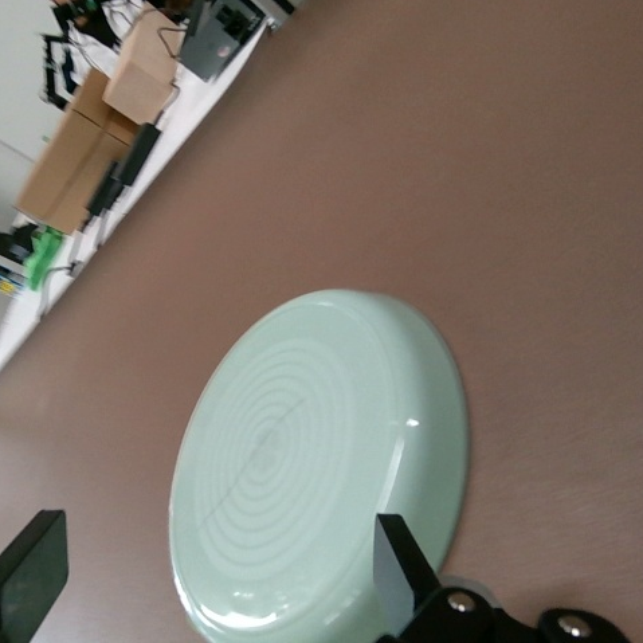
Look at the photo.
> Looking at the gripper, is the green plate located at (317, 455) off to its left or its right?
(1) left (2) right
2
